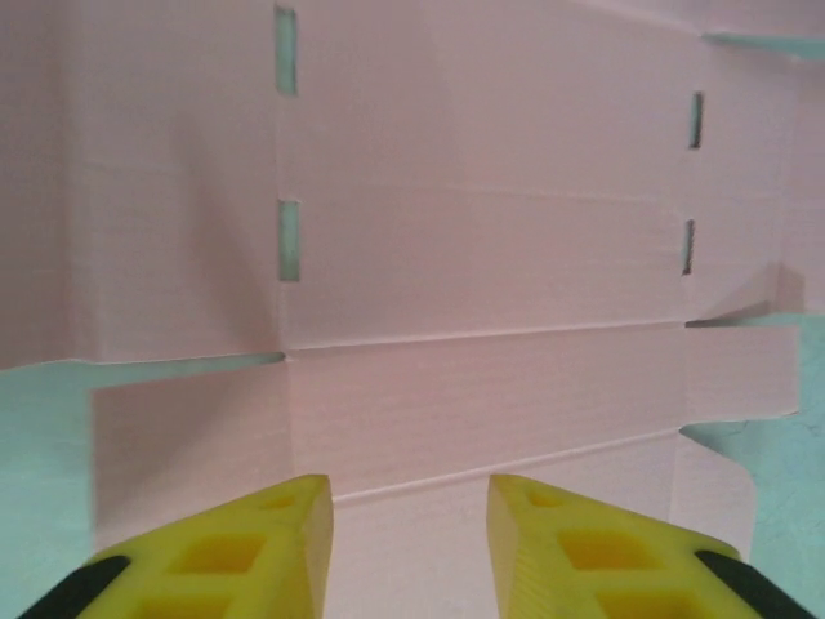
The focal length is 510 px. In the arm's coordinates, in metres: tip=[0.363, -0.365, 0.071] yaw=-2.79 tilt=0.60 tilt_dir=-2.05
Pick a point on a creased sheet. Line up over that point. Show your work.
Creased sheet: pixel (490, 257)
Spot straight below the gripper: (330, 435)
Offset right in the image ≈ 0.049 m
Offset up in the image ≈ 0.047 m
Image right, in the arm's axes = (cos(yaw), sin(yaw)) = (cos(-2.79), sin(-2.79)) = (-0.939, -0.344)
Image up, in the arm's axes = (-sin(yaw), cos(yaw)) = (0.344, -0.939)
Move = offset right · image right + offset up · image up = 0.049 · (-0.939, -0.344) + 0.047 · (0.344, -0.939) = (-0.030, -0.061) m
Goal = tip + move = (0.363, -0.365) + (-0.030, -0.061) = (0.333, -0.426) m
Length of the move = √((-0.030)² + (-0.061)²) = 0.068 m
Lined up before the move (within 0.02 m)? 0.068 ≥ 0.02, so no
